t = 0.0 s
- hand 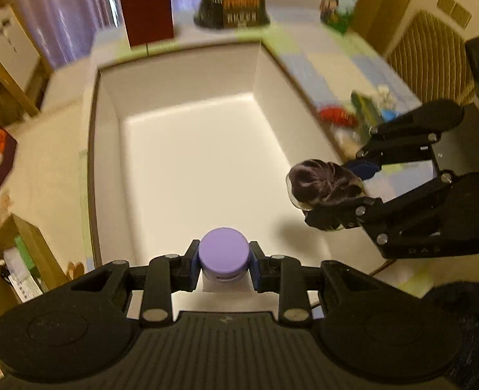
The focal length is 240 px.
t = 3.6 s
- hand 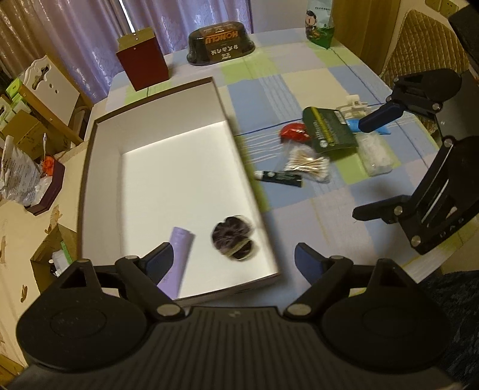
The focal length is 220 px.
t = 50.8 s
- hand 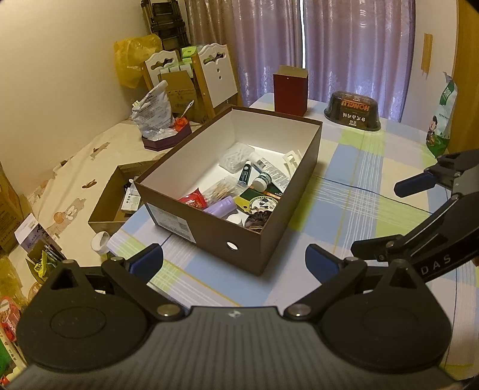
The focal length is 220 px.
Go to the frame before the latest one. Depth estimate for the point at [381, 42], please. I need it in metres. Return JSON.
{"estimate_m": 0.742}

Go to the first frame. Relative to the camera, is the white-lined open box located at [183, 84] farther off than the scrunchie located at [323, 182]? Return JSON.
{"estimate": true}

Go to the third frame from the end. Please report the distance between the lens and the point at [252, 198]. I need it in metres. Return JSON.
{"estimate_m": 0.319}

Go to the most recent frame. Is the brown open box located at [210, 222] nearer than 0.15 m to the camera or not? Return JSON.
{"estimate": false}

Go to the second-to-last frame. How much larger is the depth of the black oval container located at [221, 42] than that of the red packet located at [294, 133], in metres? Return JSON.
{"estimate_m": 0.138}

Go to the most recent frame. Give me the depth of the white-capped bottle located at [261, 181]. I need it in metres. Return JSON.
{"estimate_m": 0.463}

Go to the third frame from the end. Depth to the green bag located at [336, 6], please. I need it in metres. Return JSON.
{"estimate_m": 0.499}

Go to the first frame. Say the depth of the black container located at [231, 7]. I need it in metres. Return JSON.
{"estimate_m": 0.449}

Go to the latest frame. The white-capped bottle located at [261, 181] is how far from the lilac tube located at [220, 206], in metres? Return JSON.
{"estimate_m": 0.103}

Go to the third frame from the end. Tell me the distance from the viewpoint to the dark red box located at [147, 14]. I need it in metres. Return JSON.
{"estimate_m": 0.372}

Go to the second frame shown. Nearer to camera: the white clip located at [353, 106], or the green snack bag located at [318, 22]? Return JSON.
{"estimate": "white clip"}

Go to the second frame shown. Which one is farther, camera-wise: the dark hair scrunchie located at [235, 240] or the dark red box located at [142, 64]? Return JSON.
{"estimate": "dark red box"}

